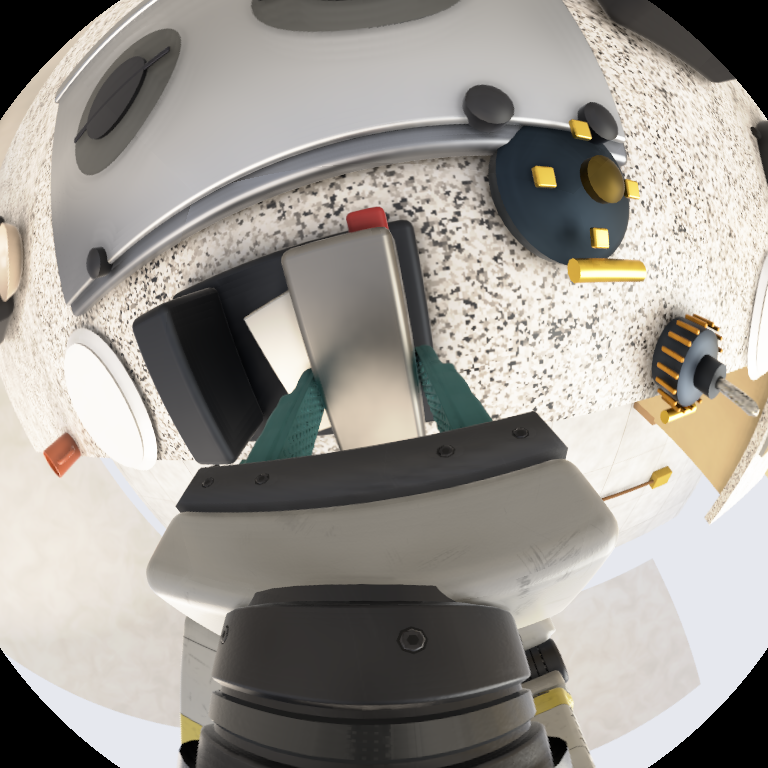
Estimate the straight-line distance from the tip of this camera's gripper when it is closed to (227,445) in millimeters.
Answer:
129

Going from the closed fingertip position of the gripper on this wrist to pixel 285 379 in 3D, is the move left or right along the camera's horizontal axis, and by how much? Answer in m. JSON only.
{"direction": "left", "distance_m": 0.059}

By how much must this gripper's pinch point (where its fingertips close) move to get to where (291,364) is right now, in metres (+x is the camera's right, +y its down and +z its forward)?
(-0.053, -0.006, -0.003)

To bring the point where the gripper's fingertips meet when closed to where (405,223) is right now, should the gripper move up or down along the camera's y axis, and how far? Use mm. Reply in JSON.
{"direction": "up", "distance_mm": 110}

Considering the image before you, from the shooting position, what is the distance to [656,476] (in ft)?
4.644

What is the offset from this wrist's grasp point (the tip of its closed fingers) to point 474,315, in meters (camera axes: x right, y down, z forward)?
(0.089, -0.053, 0.046)

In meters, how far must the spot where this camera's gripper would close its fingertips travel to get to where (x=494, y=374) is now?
0.135

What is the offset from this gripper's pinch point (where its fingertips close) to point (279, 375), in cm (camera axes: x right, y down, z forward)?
(-6.3, 0.1, 0.1)

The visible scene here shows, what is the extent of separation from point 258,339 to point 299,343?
3.0 cm

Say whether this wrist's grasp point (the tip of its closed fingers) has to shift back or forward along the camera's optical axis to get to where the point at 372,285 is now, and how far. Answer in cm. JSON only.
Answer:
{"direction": "back", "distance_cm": 5.2}

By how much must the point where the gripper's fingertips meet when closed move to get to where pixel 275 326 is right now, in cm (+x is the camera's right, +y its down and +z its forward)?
(-6.1, -3.0, -1.5)

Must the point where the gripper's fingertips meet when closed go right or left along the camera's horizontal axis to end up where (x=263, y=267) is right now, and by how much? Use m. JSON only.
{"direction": "left", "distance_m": 0.088}

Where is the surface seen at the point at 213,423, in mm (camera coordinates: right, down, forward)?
(-130, 30, 186)

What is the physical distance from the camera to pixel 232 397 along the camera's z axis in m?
0.214

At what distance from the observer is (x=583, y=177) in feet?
0.387

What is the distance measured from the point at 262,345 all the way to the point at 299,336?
29mm

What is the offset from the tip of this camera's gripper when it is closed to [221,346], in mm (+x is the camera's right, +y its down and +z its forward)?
(-126, -24, 21)

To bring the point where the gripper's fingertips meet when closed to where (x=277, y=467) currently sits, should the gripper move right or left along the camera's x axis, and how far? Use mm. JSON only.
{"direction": "left", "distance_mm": 21}

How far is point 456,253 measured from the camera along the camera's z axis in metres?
0.209

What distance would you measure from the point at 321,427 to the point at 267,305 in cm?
9.6
